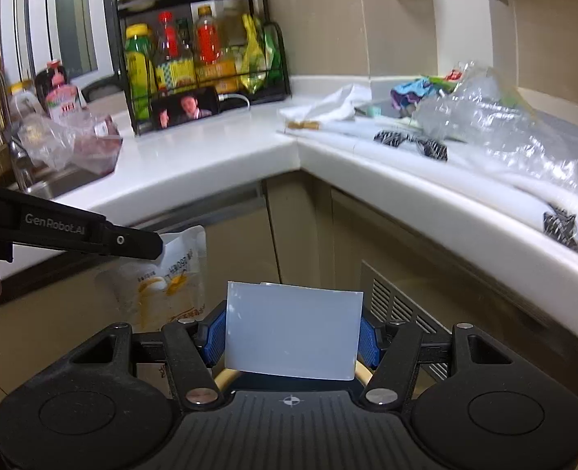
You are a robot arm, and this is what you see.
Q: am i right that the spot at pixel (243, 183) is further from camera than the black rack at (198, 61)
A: nope
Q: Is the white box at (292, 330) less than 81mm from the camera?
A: nope
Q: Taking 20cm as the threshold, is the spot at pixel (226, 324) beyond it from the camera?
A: nope
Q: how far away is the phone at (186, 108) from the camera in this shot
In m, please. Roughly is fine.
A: 0.64m
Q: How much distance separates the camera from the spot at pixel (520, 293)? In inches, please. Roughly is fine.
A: 6in
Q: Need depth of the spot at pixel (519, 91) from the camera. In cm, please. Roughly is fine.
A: 52cm
